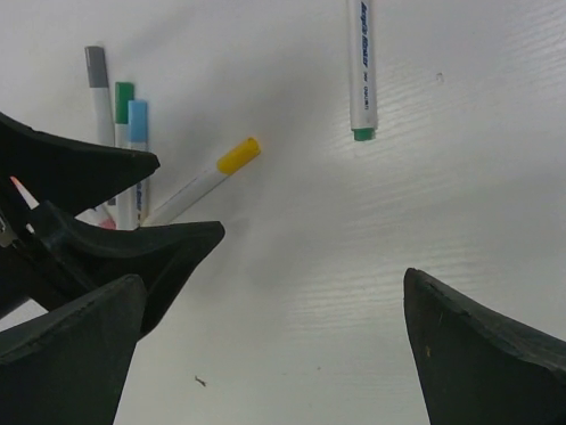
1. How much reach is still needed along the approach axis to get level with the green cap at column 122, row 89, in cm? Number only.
20.8
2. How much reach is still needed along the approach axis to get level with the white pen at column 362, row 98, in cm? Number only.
13.4
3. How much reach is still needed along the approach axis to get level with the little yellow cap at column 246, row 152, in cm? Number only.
14.6
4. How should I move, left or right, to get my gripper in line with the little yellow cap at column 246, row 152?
left
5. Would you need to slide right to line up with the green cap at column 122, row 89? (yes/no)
no
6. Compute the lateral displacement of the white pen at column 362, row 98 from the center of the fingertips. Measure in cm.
4.8 right
